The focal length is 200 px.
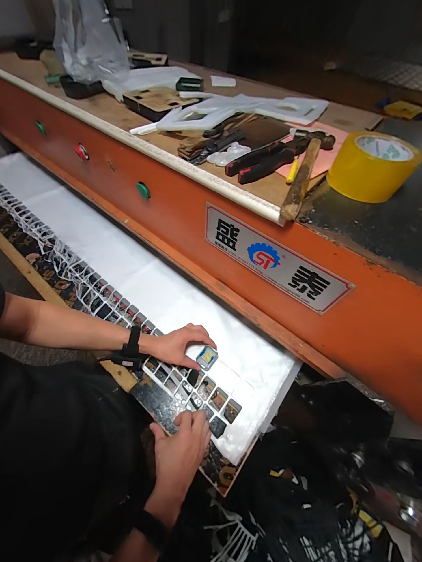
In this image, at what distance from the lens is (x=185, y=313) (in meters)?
0.63

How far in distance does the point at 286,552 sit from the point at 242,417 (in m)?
0.77

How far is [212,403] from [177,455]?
133 mm

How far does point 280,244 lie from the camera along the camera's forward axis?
32.8 cm

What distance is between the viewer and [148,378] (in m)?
0.53

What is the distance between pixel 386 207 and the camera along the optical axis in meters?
0.32

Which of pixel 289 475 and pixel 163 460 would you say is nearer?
pixel 163 460

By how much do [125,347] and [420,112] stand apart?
2.91 m

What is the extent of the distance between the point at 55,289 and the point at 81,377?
35.7cm

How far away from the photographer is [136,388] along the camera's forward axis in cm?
51.2

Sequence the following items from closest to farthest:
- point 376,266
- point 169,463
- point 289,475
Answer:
point 376,266 < point 169,463 < point 289,475

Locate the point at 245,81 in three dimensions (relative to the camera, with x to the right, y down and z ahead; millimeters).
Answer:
(118, -675, 704)

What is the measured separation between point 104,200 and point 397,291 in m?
0.80

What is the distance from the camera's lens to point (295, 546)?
2.436 feet

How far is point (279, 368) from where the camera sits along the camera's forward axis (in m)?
0.52

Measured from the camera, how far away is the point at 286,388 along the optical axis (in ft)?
1.63

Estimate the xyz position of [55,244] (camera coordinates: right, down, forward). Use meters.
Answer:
(-0.563, -0.129, 0.736)

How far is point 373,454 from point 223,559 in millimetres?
884

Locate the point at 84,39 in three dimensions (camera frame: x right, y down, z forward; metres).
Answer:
(-0.318, -0.606, 0.520)

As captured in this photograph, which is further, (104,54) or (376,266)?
(104,54)

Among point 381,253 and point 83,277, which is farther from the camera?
point 83,277

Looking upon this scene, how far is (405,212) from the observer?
31.6 centimetres

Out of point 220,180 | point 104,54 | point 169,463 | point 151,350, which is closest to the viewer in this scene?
point 220,180
